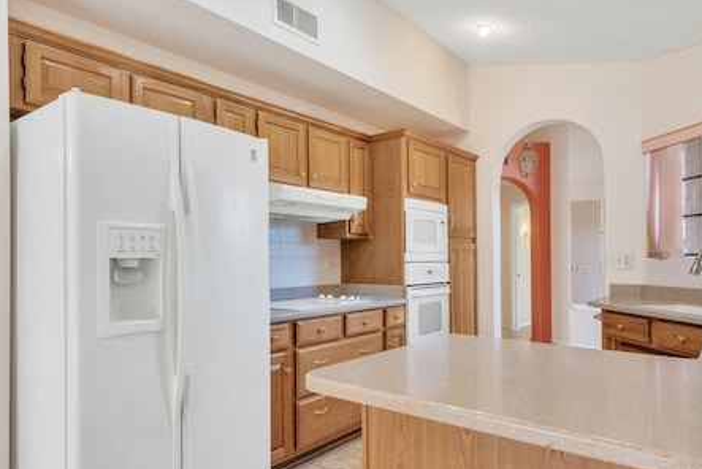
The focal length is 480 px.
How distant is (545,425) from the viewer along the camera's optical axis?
752mm

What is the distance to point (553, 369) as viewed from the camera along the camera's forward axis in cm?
113

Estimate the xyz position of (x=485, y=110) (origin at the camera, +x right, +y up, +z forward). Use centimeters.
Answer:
(114, 106, 430)

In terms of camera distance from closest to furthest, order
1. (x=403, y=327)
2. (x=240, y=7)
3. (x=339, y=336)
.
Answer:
(x=240, y=7), (x=339, y=336), (x=403, y=327)

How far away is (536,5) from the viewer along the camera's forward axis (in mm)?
3218

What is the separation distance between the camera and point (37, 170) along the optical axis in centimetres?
162

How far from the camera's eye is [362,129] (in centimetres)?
402

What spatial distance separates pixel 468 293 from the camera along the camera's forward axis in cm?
417

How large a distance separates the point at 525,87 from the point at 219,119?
2728mm

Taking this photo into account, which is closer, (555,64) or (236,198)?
(236,198)

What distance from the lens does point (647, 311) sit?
281 centimetres

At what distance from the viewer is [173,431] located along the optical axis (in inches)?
67.0

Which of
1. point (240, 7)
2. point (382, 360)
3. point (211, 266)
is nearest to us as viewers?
point (382, 360)

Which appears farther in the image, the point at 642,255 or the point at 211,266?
the point at 642,255

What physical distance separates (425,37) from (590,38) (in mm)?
1141

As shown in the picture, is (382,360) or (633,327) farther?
(633,327)

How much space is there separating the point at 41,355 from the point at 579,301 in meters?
6.05

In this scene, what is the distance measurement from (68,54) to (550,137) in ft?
19.7

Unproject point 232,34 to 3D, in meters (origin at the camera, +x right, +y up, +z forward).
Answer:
(-0.61, 1.01, 2.43)

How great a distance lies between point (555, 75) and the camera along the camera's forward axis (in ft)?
13.5

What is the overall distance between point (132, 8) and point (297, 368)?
194 cm

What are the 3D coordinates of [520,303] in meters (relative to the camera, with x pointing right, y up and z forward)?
(2.98, -1.24, 8.74)

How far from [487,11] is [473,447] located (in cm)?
309
